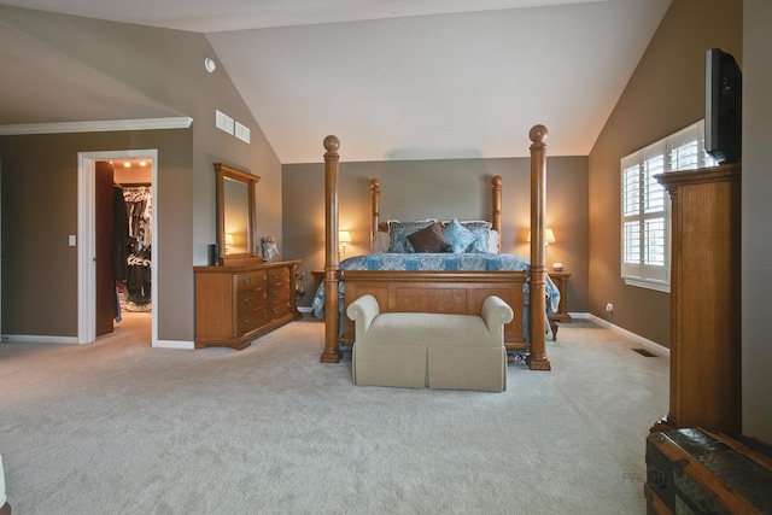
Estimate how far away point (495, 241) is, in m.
5.03
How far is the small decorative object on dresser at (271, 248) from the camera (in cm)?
494.9
